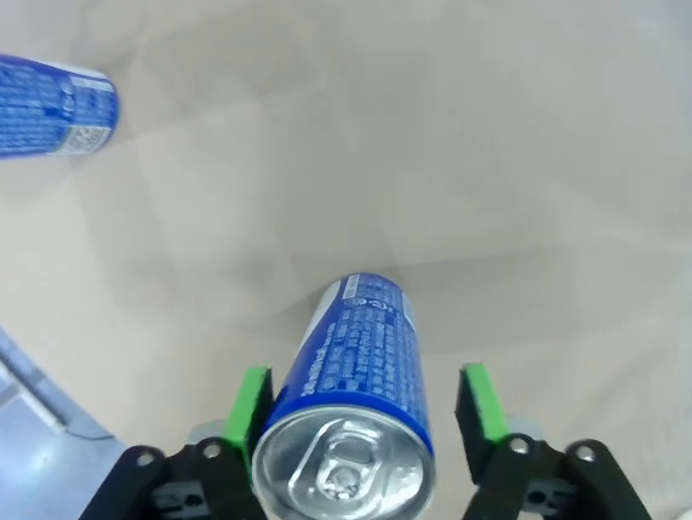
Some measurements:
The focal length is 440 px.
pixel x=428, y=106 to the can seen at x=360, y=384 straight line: 15 cm
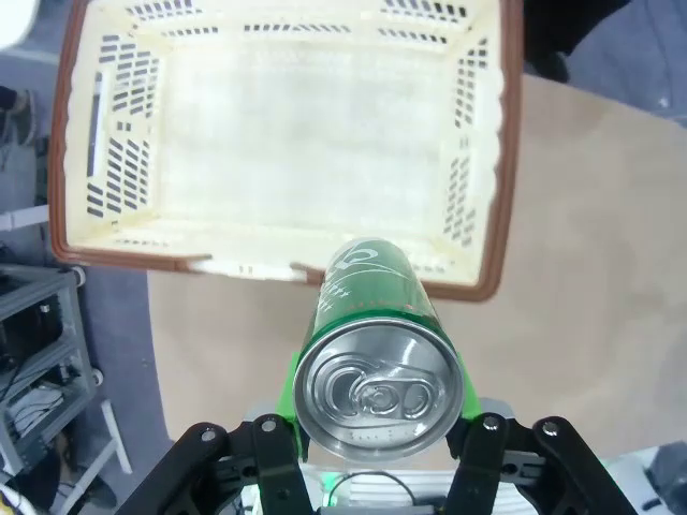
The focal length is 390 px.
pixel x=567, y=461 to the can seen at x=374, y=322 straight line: 6 cm
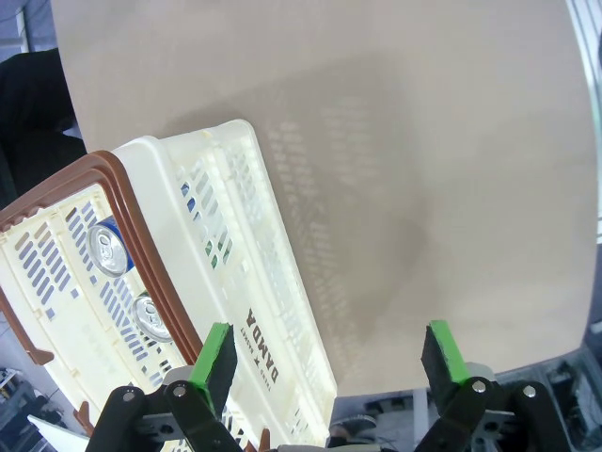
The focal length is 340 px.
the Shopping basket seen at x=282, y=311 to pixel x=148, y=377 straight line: 26 cm
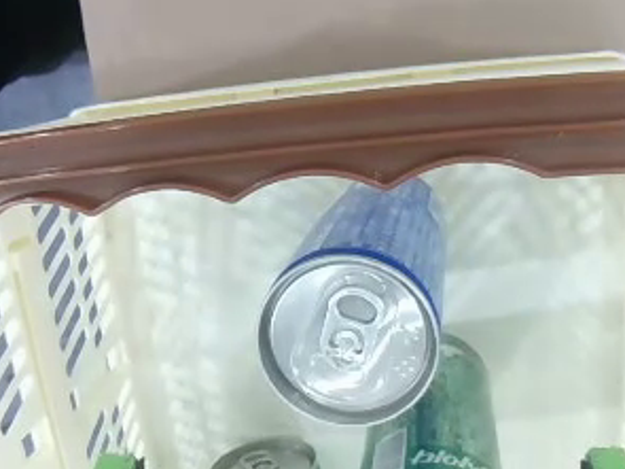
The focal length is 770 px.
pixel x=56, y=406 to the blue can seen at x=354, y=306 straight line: 14 cm
